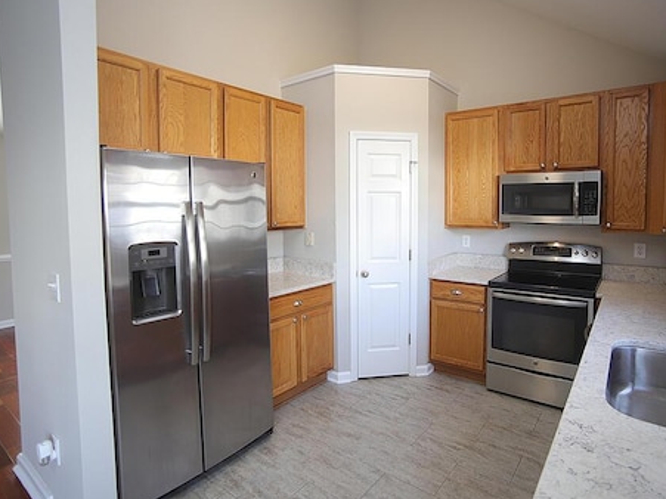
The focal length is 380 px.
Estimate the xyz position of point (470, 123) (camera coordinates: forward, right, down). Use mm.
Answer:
(3228, 1235, -1129)

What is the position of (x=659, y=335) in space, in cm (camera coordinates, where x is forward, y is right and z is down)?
(159, 148, 39)

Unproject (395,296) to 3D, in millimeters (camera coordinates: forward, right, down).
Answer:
(3293, 557, 396)

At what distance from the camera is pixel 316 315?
3.16 meters

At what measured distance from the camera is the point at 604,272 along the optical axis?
116 inches

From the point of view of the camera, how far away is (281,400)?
2.97 m

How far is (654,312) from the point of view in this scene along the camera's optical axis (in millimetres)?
1971

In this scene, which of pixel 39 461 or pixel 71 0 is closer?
pixel 71 0

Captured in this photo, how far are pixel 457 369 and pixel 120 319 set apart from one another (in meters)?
2.61

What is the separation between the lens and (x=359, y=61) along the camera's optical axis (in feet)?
13.9

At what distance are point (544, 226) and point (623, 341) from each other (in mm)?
1886

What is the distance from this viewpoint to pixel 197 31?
292cm

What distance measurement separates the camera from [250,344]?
2.42m

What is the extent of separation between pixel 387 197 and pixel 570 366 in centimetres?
188

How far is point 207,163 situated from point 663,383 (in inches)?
92.7

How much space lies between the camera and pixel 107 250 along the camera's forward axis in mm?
1792

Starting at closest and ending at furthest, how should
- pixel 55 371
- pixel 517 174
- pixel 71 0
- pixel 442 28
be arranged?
1. pixel 71 0
2. pixel 55 371
3. pixel 517 174
4. pixel 442 28

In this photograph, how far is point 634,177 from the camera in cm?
252

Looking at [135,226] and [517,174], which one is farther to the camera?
[517,174]

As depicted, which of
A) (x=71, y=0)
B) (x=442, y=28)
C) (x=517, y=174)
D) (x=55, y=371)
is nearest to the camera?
(x=71, y=0)

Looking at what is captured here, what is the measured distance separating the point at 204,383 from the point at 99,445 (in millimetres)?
506

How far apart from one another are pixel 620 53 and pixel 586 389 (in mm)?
2906

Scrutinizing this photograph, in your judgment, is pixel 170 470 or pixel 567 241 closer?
pixel 170 470
